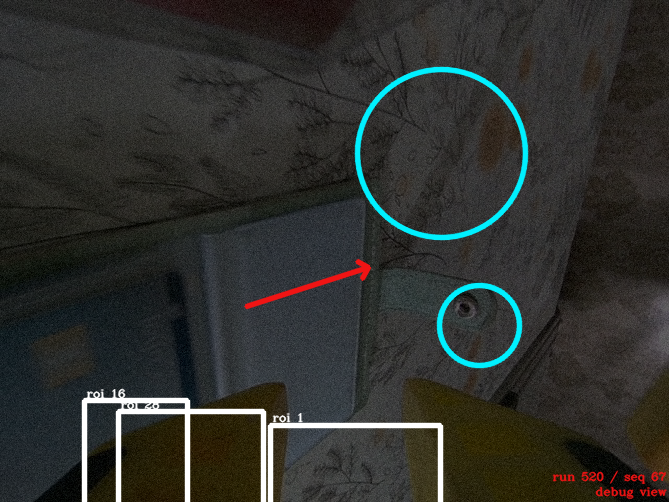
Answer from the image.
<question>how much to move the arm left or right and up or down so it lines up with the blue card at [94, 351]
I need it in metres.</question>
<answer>0.051 m left, 0.018 m up.</answer>
